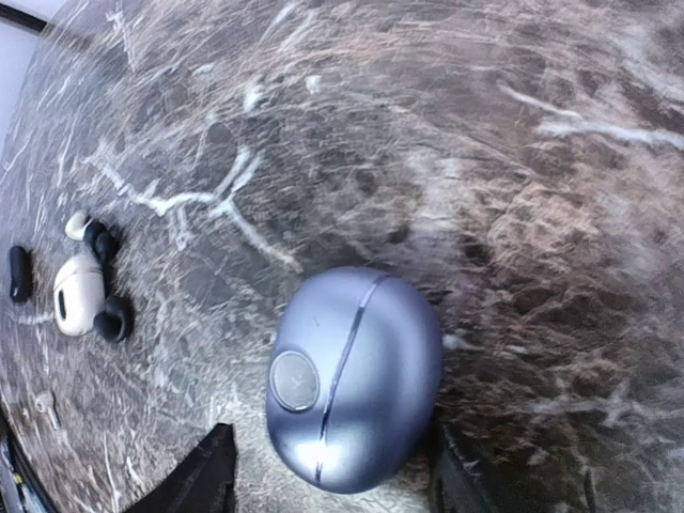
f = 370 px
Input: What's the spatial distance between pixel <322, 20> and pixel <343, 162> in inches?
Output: ~2.7 in.
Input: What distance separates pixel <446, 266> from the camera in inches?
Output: ~3.9 in.
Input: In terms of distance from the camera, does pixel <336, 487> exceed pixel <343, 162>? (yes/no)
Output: No.
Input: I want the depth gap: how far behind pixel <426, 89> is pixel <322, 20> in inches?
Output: ~0.9 in.
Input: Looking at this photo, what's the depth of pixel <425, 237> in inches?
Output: ~4.1 in.
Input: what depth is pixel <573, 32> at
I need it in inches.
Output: ~3.3 in.
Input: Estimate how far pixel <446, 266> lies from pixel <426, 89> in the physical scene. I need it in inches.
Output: ~2.2 in.
